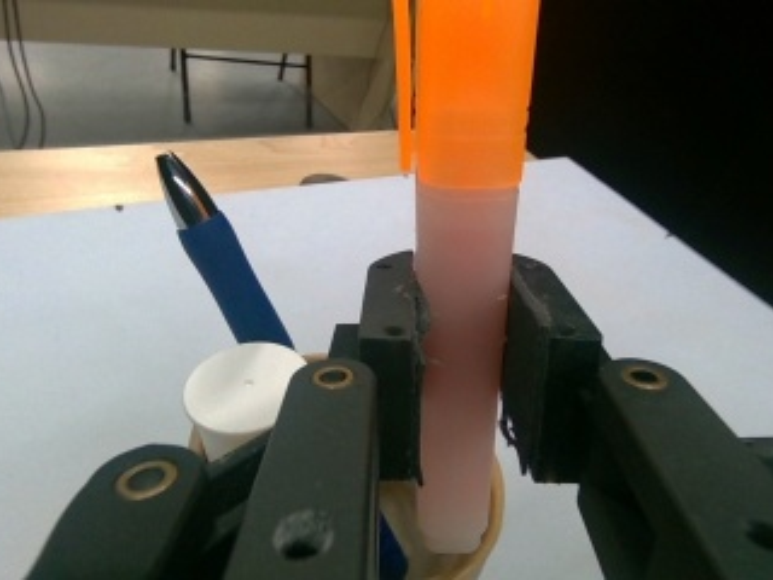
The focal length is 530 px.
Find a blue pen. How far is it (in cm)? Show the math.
Location: (206, 235)
Edge pixels: (160, 155), (268, 341)
Apparent span = sqrt((268 - 160)**2 + (341 - 155)**2) = 215 px
True span ~ 4.9 cm
Distance from the camera = focal length * true span / apparent span = 530 * 4.9 / 215 = 12.1 cm
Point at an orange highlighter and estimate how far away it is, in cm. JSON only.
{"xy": [474, 32], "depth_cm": 7.7}
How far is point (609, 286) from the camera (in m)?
0.361
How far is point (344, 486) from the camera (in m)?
0.053
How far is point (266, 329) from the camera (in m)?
0.126
